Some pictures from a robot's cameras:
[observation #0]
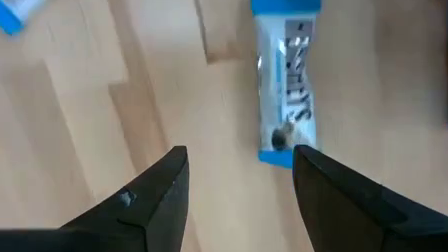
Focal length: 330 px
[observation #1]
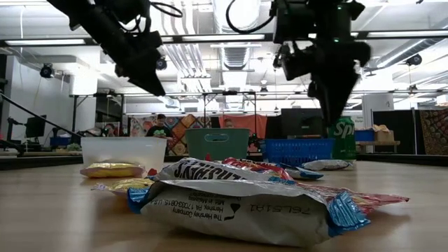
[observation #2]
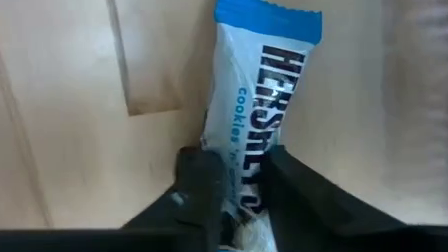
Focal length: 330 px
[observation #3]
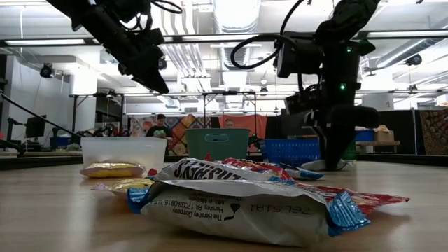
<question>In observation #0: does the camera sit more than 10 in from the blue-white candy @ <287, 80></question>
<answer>No.</answer>
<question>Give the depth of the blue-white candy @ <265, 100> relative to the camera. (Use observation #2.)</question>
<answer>It's roughly 3.5 in from the lens.</answer>
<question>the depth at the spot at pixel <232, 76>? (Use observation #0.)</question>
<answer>It's roughly 6.8 in from the lens.</answer>
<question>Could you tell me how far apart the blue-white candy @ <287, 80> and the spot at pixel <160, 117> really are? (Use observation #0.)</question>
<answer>They're about 2.9 in apart.</answer>
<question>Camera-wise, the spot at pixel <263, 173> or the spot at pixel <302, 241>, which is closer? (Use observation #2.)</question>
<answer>It looks like the spot at pixel <302, 241> is nearer.</answer>
